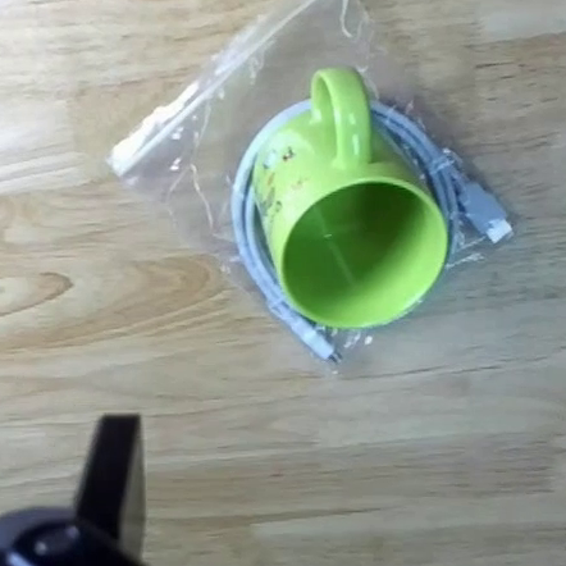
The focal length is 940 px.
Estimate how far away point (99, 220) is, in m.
0.56
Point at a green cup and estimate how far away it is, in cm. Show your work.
Pixel: (352, 217)
Opposite edges: (284, 124), (401, 314)
Span in the image = √((401 - 284)² + (314 - 124)²) = 223 px
Actual span ≈ 11.9 cm
Distance from the camera = focal length × actual span / span in the image = 940 × 11.9 / 223 = 50.2 cm
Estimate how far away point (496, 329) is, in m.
0.59
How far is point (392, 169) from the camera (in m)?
0.45
